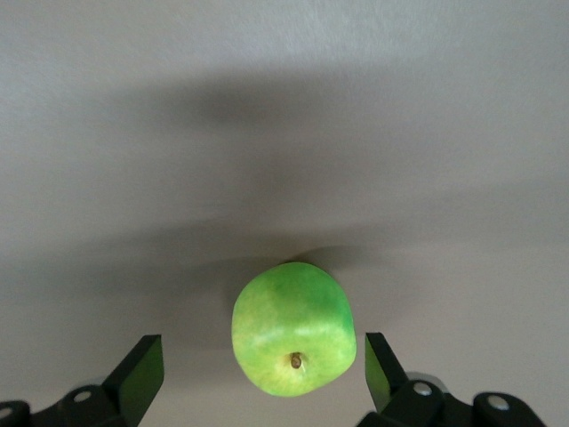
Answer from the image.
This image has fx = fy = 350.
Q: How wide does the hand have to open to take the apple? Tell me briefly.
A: Around 3 in across.
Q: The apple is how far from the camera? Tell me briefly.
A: Around 8 in.
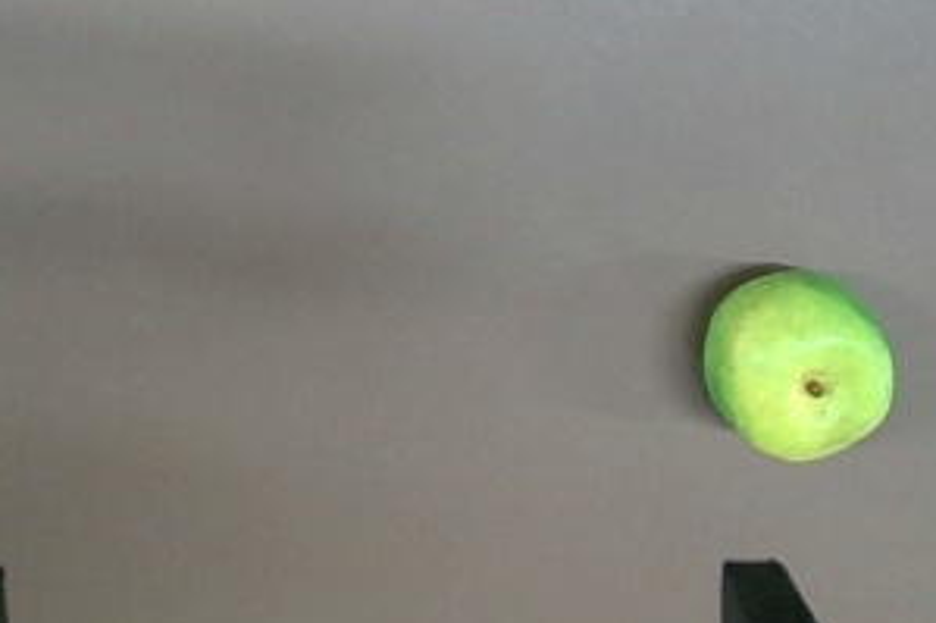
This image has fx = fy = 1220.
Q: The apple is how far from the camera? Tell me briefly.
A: Around 20 in.
